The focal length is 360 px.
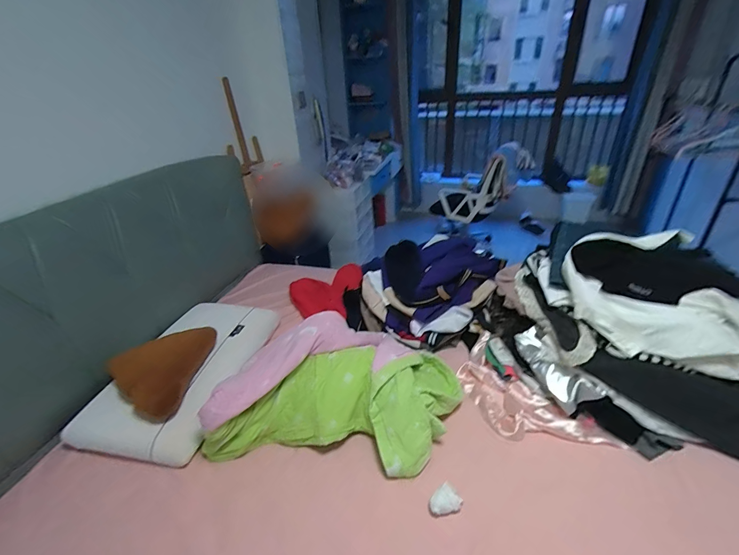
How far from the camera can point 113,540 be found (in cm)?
89.6

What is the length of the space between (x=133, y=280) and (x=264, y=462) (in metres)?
0.874

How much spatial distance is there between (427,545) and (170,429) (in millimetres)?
774

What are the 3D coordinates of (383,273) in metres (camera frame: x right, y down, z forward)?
(0.056, -0.016, 1.478)

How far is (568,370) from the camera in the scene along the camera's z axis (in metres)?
1.099

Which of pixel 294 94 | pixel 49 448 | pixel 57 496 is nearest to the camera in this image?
pixel 57 496

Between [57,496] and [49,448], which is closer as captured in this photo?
[57,496]

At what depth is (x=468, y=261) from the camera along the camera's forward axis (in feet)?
5.268

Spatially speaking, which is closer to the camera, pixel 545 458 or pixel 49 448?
pixel 545 458

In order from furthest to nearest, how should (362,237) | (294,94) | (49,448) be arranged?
(362,237) > (294,94) > (49,448)

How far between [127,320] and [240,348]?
0.479m

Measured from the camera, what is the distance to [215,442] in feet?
3.231

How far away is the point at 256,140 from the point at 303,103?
0.401 m

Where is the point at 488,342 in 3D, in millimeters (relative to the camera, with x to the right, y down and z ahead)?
(422, 229, 1275)

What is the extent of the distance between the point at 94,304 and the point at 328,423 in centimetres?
96.3

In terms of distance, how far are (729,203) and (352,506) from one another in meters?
2.516

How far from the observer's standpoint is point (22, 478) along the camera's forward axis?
102.7 centimetres

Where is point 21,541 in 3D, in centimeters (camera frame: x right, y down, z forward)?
(-86.4, 65.5, 89.4)

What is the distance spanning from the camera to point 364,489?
3.071ft

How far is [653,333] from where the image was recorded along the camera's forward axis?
3.181 ft

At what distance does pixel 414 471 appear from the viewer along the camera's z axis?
3.134 feet

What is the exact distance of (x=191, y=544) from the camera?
867 millimetres

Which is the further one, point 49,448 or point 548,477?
point 49,448
